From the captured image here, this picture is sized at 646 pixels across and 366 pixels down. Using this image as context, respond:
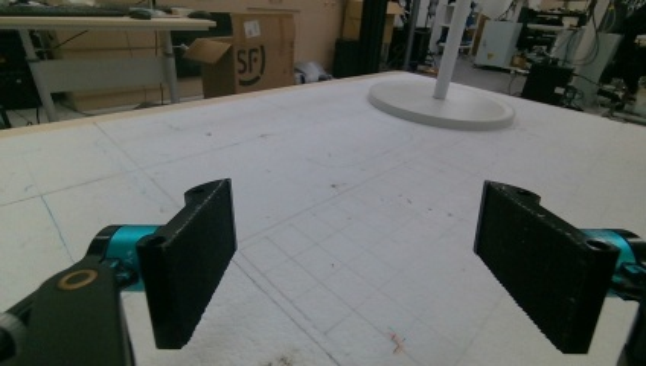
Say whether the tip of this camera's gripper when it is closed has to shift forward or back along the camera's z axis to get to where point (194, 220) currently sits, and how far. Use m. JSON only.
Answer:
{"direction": "back", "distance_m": 0.036}

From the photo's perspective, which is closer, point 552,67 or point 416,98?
point 416,98

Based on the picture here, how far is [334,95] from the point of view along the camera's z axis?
53.1 centimetres

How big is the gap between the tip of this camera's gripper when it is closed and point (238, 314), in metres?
0.083

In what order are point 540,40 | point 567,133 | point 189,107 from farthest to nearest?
point 540,40 > point 567,133 > point 189,107

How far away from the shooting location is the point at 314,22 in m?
2.842

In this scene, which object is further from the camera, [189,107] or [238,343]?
[189,107]

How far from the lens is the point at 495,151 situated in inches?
14.58

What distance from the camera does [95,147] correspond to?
11.71 inches

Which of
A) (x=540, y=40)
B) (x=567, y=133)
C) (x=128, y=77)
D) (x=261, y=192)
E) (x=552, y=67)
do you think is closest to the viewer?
(x=261, y=192)

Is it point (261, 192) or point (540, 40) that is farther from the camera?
point (540, 40)

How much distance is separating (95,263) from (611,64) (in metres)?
4.090

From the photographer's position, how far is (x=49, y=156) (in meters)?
0.274

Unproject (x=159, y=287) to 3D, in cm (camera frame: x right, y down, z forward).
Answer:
(-3.4, 2.1, 6.8)

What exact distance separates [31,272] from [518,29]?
4.403 metres

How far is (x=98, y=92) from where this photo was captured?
2.139 m

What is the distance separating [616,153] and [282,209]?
0.426 m

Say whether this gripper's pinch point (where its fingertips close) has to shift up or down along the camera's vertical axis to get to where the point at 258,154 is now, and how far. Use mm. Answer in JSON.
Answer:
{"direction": "up", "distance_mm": 34}

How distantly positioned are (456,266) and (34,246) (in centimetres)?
23.9

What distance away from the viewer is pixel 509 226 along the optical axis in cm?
8.8

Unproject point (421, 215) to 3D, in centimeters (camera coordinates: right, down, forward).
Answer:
(7.1, 2.4, 24.1)

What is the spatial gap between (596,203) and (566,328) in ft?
0.920

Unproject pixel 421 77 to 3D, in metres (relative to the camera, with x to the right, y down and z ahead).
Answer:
(0.206, -0.223, 0.694)

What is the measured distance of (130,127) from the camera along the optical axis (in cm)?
34.6

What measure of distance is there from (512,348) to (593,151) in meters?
0.365

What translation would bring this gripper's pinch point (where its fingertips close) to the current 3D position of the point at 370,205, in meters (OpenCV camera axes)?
(0.026, 0.009, 0.136)

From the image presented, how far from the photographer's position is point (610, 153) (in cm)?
40.0
